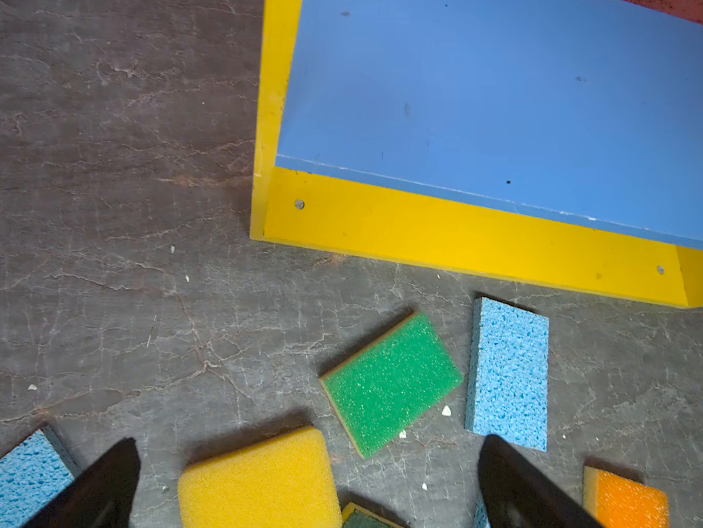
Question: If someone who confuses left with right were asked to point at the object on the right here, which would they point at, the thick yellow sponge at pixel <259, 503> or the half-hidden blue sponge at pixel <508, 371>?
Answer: The thick yellow sponge

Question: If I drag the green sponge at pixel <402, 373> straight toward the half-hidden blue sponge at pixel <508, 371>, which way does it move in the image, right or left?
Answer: Right

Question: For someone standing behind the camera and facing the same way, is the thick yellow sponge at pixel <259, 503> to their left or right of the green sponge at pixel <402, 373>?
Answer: Left

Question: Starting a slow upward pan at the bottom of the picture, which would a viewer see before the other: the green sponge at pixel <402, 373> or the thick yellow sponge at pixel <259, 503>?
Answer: The thick yellow sponge

